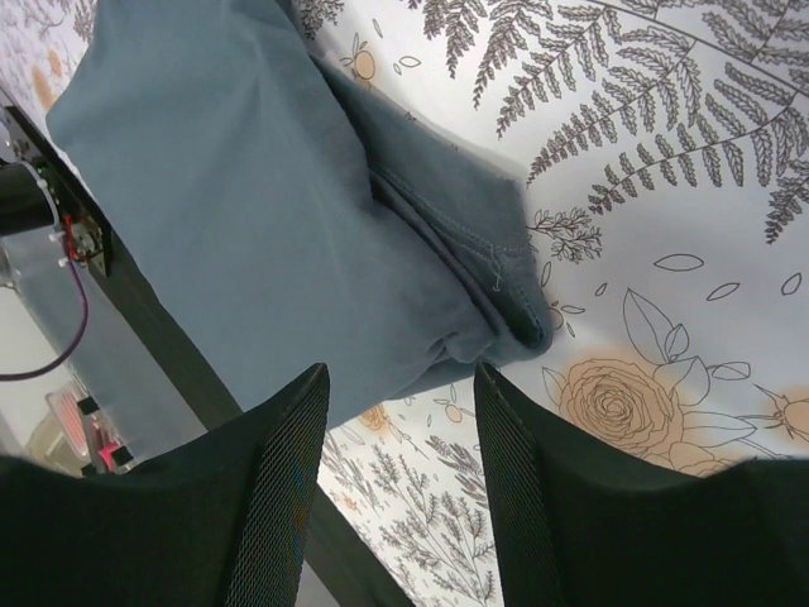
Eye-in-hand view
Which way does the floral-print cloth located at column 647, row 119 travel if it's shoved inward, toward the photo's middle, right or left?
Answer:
left
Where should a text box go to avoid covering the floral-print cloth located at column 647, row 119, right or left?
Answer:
left
